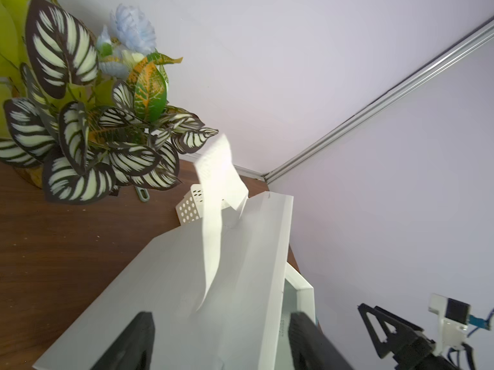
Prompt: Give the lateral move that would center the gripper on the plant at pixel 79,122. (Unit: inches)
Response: 4.9 inches to the left.

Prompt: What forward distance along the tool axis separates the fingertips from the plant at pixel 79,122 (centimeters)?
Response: About 13.4 centimeters.

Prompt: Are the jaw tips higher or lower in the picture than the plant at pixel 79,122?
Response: Lower.

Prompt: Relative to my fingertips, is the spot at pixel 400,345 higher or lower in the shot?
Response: Lower.

